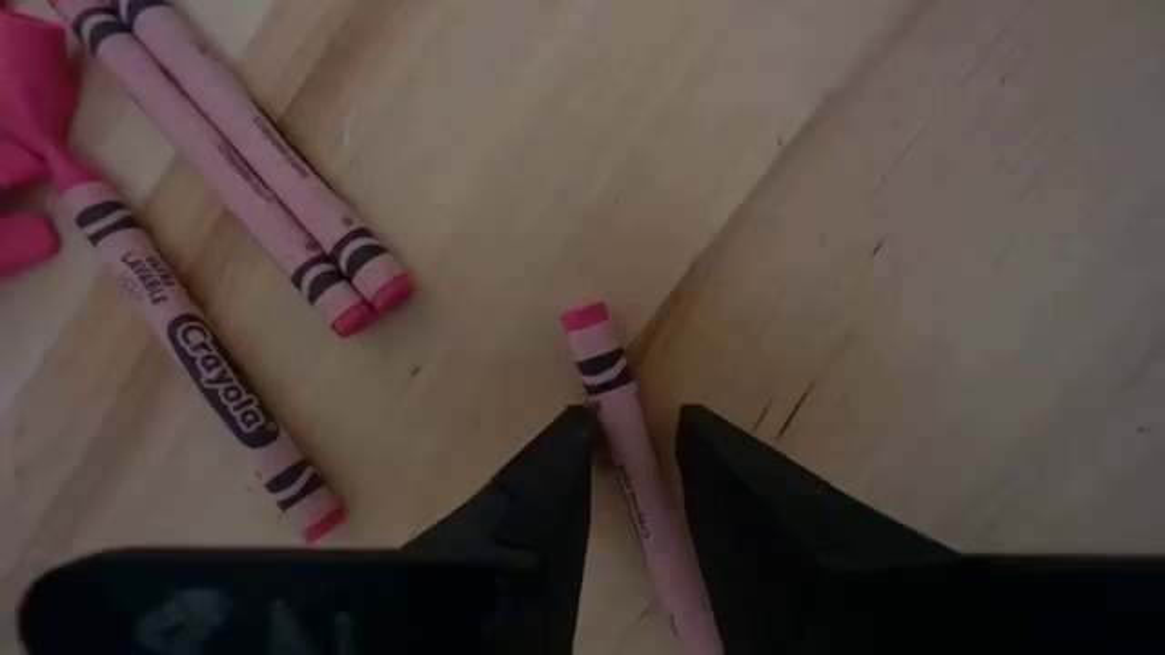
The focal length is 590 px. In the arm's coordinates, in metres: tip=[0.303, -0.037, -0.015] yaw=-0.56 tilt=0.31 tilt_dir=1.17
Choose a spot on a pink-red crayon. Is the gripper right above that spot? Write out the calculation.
Pink-red crayon: pixel (288, 244)
Going straight down, the gripper lands at: (640, 435)
Offset right in the picture ≈ -0.060 m
Offset up in the picture ≈ 0.035 m
Picture right, in the arm's axes = (cos(yaw), sin(yaw)) = (cos(-0.56), sin(-0.56)) = (0.847, -0.531)
Picture up, in the arm's axes = (-sin(yaw), cos(yaw)) = (0.531, 0.847)
Move = offset right * picture right + offset up * picture up = -0.060 * (0.847, -0.531) + 0.035 * (0.531, 0.847) = (-0.032, 0.062) m
New position = tip + move = (0.303, -0.037) + (-0.032, 0.062) = (0.271, 0.025) m
Length of the move = sqrt((-0.032)^2 + 0.062^2) = 0.070 m
Lined up (within 0.02 m)? 0.070 >= 0.02, so no
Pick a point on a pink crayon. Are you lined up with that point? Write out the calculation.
Pink crayon: pixel (601, 361)
Going straight down, the gripper lands at: (640, 435)
Offset right in the picture ≈ -0.007 m
Offset up in the picture ≈ 0.015 m
Picture right, in the arm's axes = (cos(yaw), sin(yaw)) = (cos(-0.56), sin(-0.56)) = (0.847, -0.531)
Picture up, in the arm's axes = (-sin(yaw), cos(yaw)) = (0.531, 0.847)
Move = offset right * picture right + offset up * picture up = -0.007 * (0.847, -0.531) + 0.015 * (0.531, 0.847) = (0.002, 0.016) m
New position = tip + move = (0.303, -0.037) + (0.002, 0.016) = (0.305, -0.021) m
Length of the move = sqrt(0.002^2 + 0.016^2) = 0.016 m
Lined up (within 0.02 m)? 0.016 < 0.02, so yes
